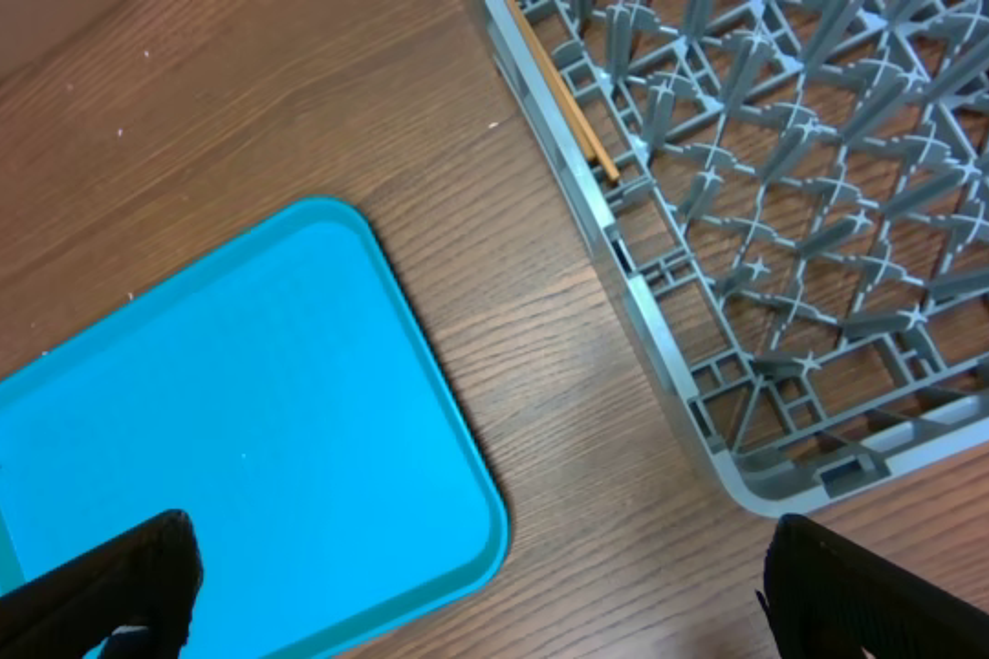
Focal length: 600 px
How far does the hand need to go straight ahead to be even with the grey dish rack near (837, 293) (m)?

Around 0.271 metres to go.

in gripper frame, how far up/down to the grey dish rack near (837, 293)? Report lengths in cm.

It's 6.2 centimetres down.

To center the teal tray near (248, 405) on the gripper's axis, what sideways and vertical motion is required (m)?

Move the gripper 0.179 metres left and 0.172 metres down.

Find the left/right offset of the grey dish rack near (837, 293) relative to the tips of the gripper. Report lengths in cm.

Looks like 22.0 centimetres right.

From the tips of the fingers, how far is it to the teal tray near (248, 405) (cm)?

It measures 40.1 centimetres.

